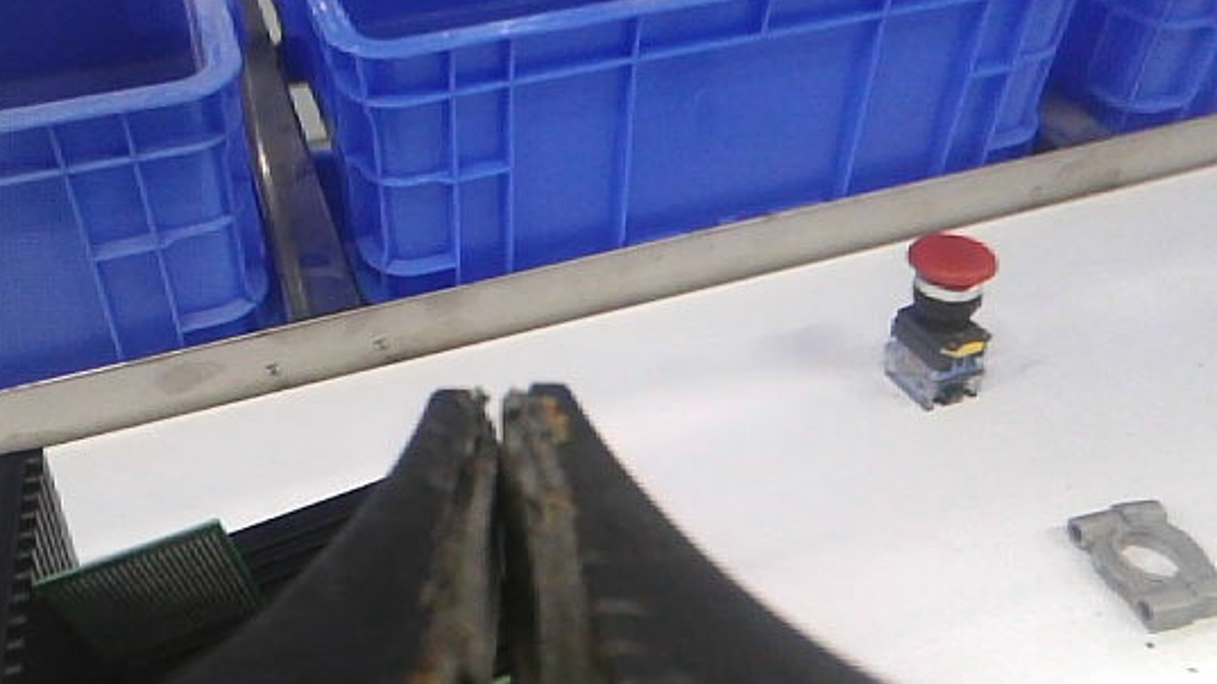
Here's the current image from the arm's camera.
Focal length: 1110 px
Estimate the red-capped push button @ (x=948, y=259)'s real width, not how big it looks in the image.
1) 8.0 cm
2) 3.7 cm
2)

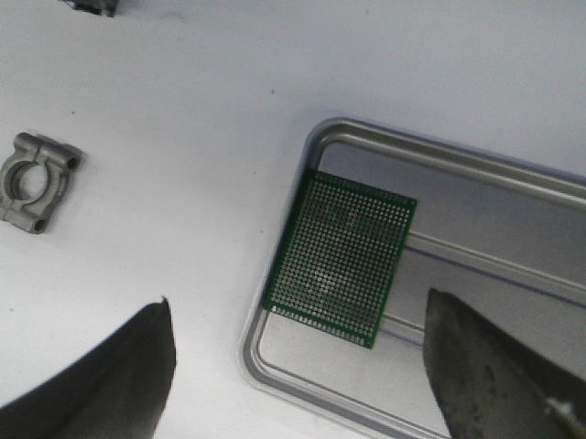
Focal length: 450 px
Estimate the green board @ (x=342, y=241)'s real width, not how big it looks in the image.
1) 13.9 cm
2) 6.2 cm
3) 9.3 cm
2)

